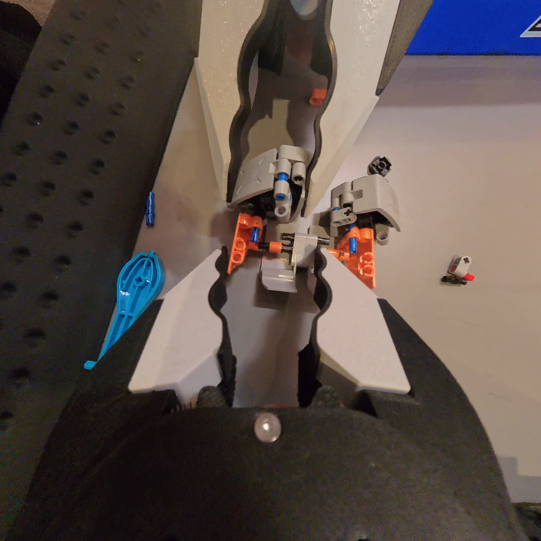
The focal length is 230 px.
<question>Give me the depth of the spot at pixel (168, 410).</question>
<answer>The depth is 5.7 centimeters.</answer>
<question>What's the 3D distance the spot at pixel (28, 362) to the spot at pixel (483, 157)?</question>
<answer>They're about 34.9 centimeters apart.</answer>
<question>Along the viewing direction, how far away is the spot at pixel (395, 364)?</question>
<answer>Approximately 6.7 centimeters.</answer>
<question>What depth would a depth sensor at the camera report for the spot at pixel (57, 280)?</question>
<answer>Somewhere near 13.4 centimeters.</answer>
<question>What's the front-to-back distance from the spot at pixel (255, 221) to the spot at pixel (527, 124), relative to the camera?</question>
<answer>5.9 centimeters, approximately.</answer>
